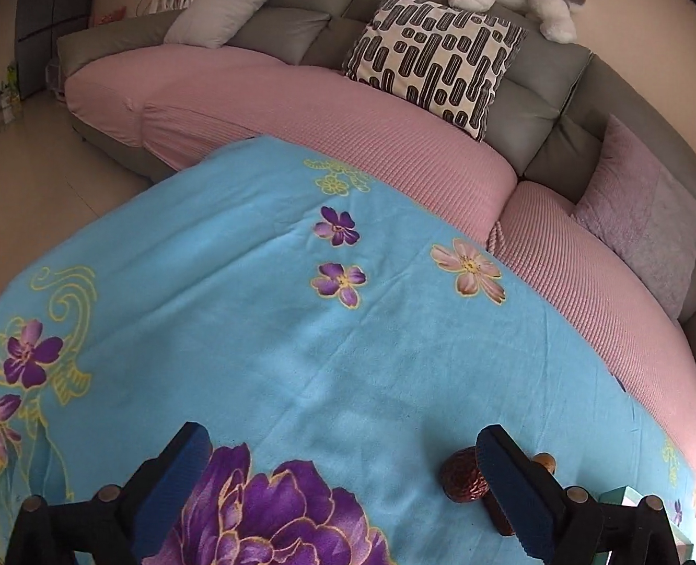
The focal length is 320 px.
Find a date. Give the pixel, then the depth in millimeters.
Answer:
(463, 473), 151 millimeters

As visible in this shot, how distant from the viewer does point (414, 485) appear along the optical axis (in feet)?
0.52

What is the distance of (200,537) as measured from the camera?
4.23 inches

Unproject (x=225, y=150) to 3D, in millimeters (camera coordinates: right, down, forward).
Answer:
(-139, -158, 334)

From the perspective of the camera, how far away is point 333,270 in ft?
0.81

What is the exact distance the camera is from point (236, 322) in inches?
7.65

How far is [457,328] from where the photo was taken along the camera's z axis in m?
0.25

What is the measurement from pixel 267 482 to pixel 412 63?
79.7 centimetres

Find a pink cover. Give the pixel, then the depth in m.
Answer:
(335, 115), 0.496 m

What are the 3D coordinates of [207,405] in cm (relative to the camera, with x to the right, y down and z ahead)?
(-7.8, 6.6, 15.5)

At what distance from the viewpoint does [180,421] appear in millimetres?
143

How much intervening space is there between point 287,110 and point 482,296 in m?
0.43

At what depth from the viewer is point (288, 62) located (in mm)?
896

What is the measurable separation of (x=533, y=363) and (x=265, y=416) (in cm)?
23.1

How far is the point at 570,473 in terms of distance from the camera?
0.19 m

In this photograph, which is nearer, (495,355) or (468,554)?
(468,554)

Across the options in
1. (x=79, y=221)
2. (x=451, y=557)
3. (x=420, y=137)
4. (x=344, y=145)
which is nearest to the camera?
(x=451, y=557)

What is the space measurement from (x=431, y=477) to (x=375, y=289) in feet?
0.47

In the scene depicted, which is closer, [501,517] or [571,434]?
[501,517]
